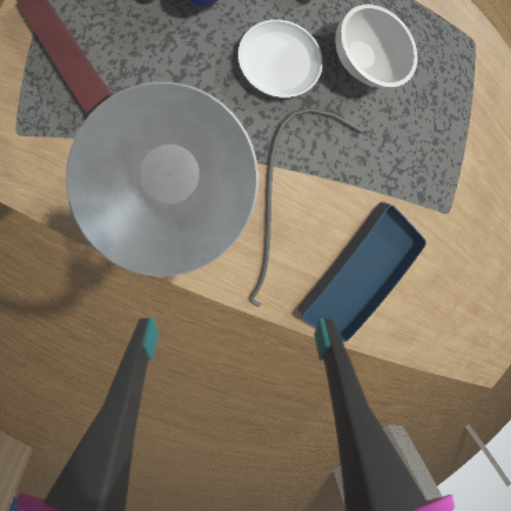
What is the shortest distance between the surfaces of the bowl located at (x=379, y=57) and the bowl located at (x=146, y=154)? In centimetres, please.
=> 12.7 cm.
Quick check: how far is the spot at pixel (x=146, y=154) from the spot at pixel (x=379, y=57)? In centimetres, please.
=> 27.7 cm.
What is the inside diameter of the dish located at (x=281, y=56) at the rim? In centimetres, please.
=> 8.1 cm.
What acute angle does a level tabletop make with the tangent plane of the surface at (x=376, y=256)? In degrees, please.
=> 0°.
